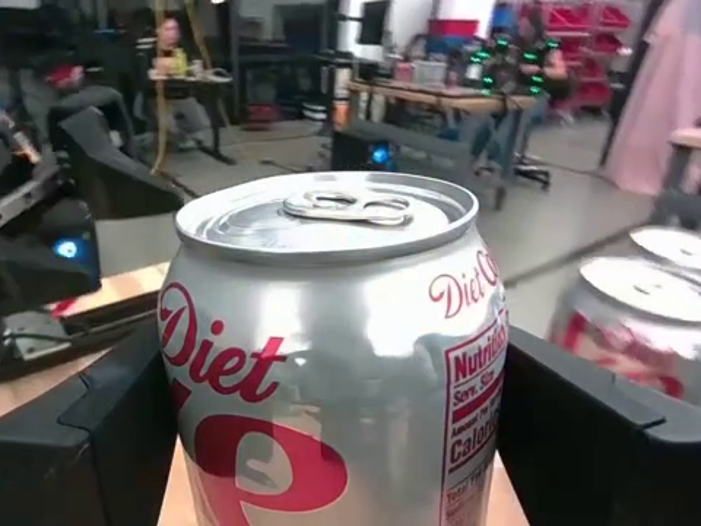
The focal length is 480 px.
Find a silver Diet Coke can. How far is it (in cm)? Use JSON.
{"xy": [323, 364], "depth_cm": 6.9}
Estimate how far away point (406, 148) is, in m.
3.523
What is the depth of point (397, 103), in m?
3.710
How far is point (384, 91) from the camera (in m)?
3.442
